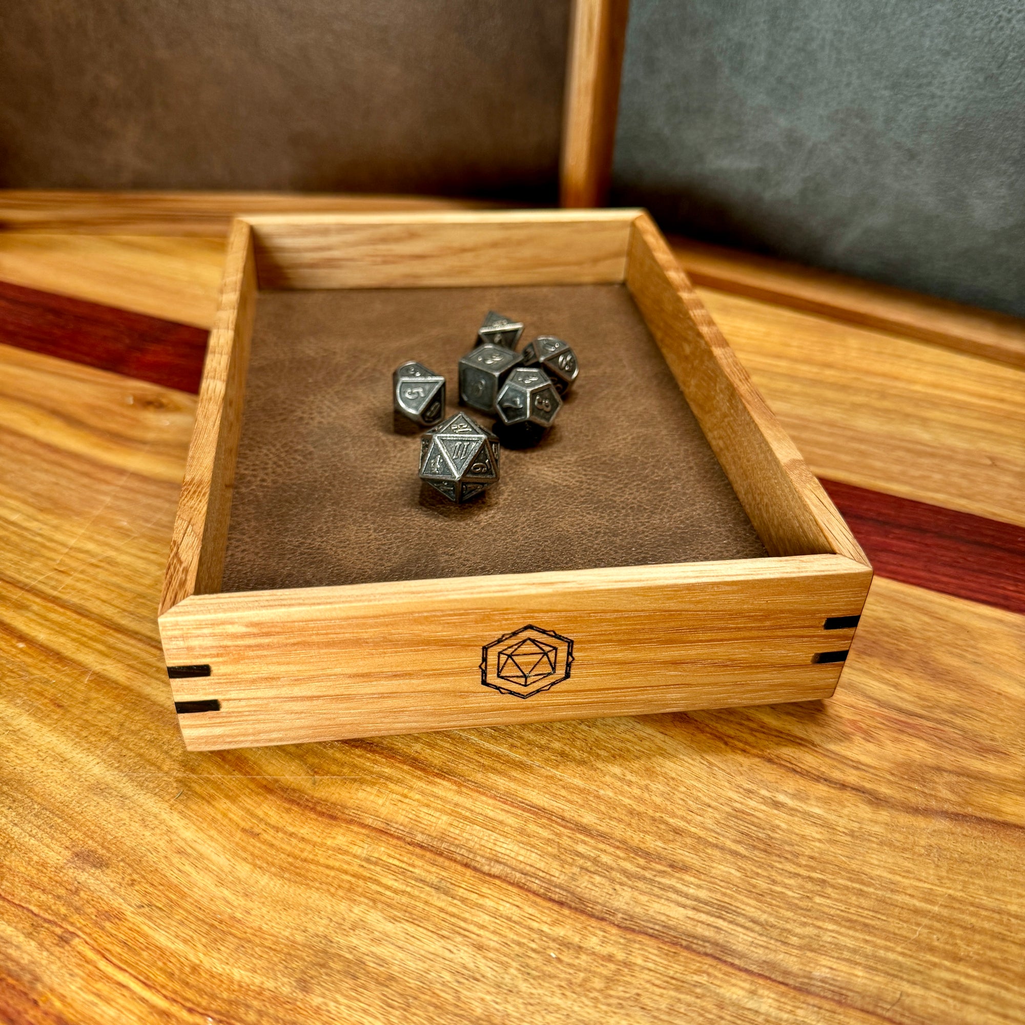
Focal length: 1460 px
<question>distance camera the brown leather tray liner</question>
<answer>It's 14.6 inches away.</answer>
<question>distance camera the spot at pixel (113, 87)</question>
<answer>It's 20.4 inches away.</answer>
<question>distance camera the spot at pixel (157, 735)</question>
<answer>It's 13.1 inches away.</answer>
